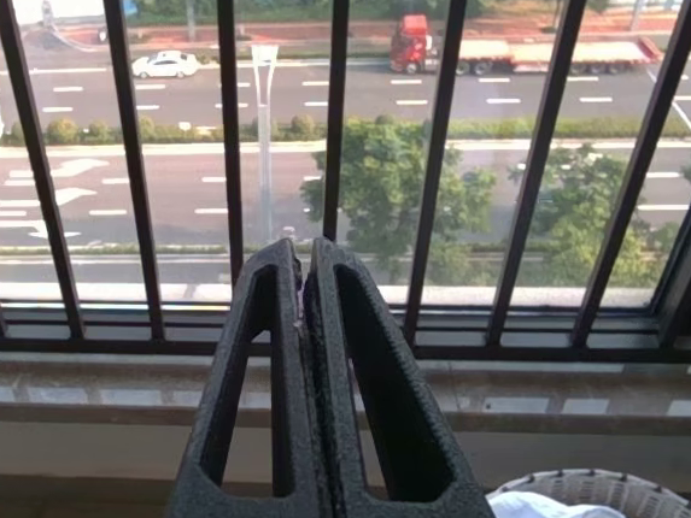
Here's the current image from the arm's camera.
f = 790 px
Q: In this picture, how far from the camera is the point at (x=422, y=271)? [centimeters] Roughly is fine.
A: about 115 cm
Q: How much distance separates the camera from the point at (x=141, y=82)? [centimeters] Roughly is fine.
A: about 95 cm
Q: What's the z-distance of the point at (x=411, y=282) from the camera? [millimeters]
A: about 1159 mm
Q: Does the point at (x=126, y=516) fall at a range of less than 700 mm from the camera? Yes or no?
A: no
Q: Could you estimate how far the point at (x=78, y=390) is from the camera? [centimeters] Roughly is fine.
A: about 112 cm
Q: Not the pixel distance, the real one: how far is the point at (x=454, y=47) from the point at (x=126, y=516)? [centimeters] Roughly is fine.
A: about 89 cm
